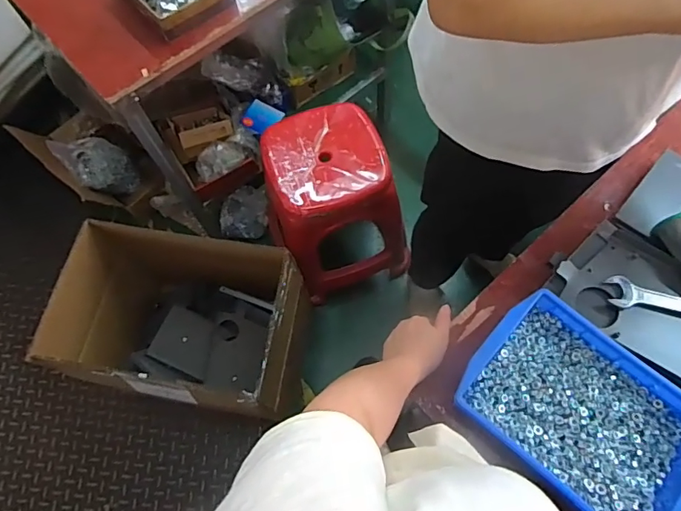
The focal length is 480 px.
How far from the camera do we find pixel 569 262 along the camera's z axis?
61.9 centimetres

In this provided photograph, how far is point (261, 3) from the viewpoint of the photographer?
1034 mm

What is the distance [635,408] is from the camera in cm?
54.1

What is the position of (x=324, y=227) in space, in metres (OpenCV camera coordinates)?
(-0.037, -0.065, 1.154)

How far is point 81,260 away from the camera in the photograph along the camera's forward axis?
3.693 ft

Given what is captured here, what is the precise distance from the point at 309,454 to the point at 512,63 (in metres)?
0.54

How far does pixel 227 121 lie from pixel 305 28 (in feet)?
1.05

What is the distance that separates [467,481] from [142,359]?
1.13 meters

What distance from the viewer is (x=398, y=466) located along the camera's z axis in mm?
417

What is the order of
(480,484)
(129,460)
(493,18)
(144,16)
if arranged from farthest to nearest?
(129,460)
(144,16)
(493,18)
(480,484)

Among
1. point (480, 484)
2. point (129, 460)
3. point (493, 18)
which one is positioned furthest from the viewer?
point (129, 460)

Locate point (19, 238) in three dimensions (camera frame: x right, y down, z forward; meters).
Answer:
(-0.988, -0.053, 1.557)

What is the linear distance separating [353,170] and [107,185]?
0.80 m

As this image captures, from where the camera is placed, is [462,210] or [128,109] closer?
[128,109]

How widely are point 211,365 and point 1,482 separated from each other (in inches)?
24.94

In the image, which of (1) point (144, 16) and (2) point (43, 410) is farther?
(2) point (43, 410)

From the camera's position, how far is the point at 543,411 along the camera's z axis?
0.55 meters

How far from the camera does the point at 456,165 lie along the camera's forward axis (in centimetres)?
127.8

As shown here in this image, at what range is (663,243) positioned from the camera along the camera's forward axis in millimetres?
603

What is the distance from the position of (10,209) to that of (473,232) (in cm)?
139.4

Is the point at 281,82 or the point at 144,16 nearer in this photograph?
the point at 144,16

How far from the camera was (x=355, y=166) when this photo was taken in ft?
3.71

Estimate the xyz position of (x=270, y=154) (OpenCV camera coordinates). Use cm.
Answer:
(-16.4, -24.0, 116.2)
